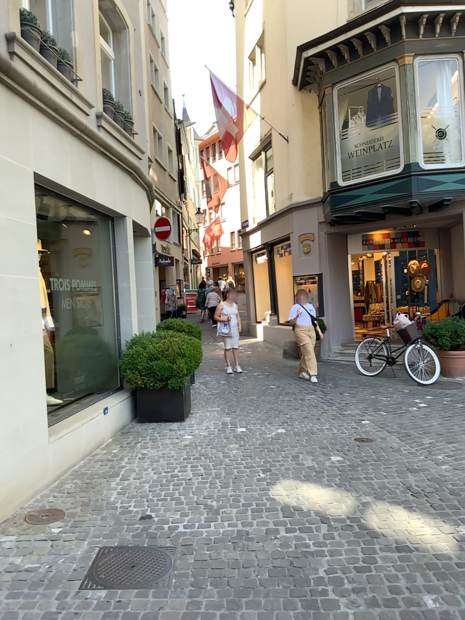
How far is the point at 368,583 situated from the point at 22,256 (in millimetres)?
3348

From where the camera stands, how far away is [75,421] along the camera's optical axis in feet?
16.1

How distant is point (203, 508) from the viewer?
387 centimetres

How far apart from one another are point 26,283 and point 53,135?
1569 mm

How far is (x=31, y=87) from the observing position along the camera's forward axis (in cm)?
429

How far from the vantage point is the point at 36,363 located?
4219 mm

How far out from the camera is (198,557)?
3.17m

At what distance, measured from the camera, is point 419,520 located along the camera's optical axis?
3.56m

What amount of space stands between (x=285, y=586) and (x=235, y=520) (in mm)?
886

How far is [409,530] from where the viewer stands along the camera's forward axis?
343 centimetres

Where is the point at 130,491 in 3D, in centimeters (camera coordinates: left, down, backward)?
(84, 150, -422)

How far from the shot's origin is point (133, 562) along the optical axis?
313 cm

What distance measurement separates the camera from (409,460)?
188 inches

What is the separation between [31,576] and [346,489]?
93.9 inches

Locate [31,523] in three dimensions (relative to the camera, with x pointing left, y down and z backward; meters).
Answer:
(1.44, 1.54, -3.69)

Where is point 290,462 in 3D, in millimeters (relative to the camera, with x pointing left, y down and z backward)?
(-531, 1435, -4805)
